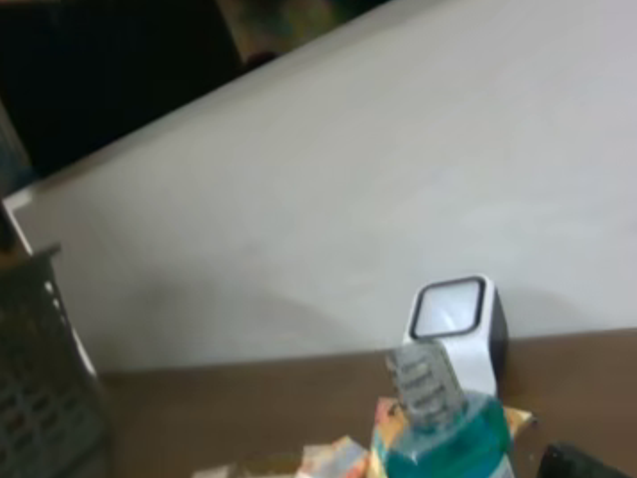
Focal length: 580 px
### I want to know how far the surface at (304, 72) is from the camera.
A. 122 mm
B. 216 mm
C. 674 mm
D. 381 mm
C.

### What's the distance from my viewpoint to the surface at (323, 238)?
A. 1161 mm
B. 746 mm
B.

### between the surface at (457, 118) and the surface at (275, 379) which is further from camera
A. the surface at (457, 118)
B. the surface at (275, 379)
B.

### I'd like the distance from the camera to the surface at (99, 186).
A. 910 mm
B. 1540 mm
A.

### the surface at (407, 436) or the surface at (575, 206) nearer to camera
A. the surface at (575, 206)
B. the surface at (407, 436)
B.

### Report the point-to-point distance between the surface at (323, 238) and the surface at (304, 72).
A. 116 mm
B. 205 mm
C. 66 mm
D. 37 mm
B.

